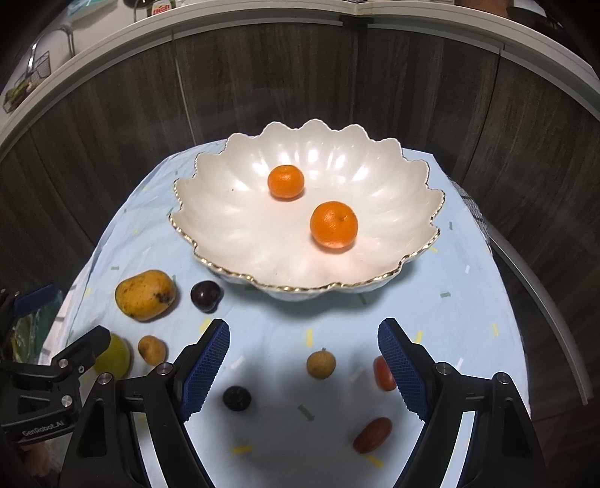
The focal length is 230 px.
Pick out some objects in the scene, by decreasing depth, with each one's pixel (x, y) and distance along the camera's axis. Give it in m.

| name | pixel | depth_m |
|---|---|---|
| white scalloped bowl | [230, 217] | 0.260 |
| dark blueberry | [206, 295] | 0.189 |
| yellow mango | [143, 297] | 0.171 |
| small brown longan | [320, 365] | 0.153 |
| small brown longan | [153, 350] | 0.152 |
| dark blueberry | [236, 398] | 0.142 |

